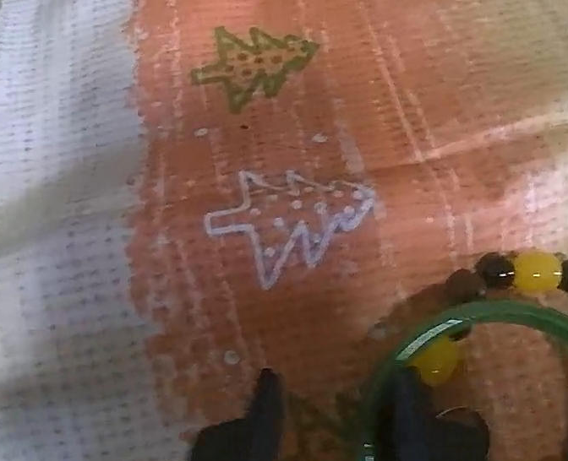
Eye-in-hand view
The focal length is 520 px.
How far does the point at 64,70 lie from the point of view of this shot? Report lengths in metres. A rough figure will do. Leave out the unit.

0.17

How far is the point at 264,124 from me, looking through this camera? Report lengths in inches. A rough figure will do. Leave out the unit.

6

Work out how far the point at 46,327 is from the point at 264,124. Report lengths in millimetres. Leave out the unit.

86

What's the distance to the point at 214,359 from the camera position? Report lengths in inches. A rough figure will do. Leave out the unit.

5

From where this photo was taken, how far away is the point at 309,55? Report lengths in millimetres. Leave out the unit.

165

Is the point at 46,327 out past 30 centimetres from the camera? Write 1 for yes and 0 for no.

0

